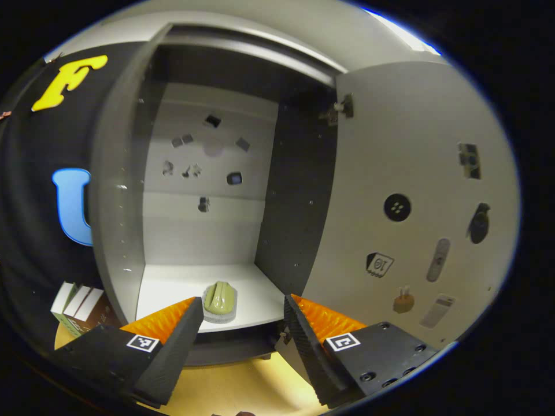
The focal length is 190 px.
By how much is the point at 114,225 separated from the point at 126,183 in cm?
9.5

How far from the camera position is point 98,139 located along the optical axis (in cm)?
11.0

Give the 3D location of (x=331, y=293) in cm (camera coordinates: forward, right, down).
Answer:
(29.0, 10.4, 17.0)

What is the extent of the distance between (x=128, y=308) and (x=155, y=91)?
20.04 inches

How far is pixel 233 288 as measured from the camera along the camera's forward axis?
413mm

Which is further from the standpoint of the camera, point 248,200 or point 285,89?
point 248,200

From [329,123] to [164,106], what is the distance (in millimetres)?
444

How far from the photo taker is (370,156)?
0.26m

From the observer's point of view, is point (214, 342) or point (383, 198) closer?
point (383, 198)

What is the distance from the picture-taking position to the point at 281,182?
1.634 ft

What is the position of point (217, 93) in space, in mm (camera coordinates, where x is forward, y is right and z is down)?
(444, -162, -405)

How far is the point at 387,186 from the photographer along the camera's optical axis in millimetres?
234

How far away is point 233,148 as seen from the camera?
504 millimetres

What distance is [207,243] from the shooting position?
1.658 feet

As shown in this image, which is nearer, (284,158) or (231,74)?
(231,74)

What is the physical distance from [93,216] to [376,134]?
408 mm

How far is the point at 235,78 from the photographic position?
14.06 inches

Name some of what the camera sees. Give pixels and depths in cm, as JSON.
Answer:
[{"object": "shelf", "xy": [173, 283], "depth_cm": 36.9}]
